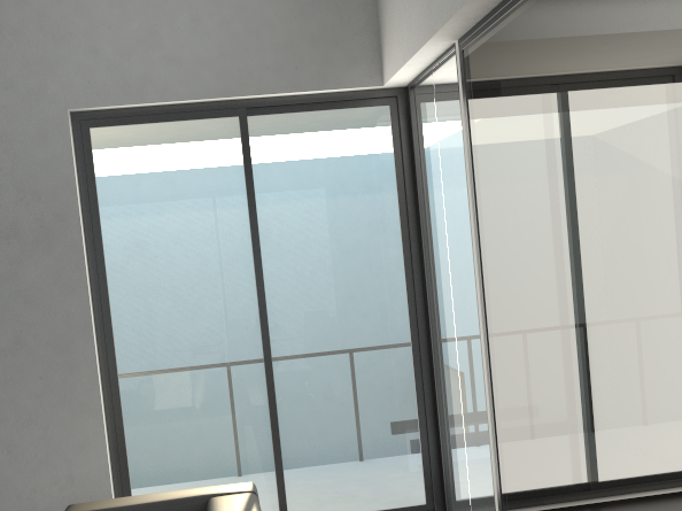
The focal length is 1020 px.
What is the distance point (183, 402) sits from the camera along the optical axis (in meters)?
6.13

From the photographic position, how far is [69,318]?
19.5ft

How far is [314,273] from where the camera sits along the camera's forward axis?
20.5 ft

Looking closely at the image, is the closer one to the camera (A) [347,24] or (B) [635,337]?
(B) [635,337]

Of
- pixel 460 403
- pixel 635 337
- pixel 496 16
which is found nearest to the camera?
pixel 635 337

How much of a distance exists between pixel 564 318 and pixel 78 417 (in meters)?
3.28

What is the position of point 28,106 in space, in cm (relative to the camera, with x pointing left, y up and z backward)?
(179, 85, -592)

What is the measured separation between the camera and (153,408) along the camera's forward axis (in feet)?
20.0

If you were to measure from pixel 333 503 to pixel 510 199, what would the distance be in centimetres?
272

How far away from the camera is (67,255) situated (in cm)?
595

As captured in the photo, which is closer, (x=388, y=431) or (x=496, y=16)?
(x=496, y=16)

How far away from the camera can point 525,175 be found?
4.13m

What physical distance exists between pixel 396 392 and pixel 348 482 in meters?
0.64

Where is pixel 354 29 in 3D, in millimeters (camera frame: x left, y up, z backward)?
(-80, 1342, -6164)

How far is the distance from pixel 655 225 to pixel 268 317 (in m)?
3.56

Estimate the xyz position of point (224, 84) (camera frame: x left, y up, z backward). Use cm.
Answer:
(68, 100, -606)

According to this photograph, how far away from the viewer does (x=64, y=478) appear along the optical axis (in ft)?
19.5

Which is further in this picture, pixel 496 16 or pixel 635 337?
pixel 496 16

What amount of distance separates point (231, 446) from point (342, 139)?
1.99 meters

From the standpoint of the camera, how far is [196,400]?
20.1ft

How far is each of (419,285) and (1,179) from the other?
254cm

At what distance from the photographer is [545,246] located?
155 inches

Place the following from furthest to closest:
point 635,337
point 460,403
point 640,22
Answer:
point 460,403
point 635,337
point 640,22
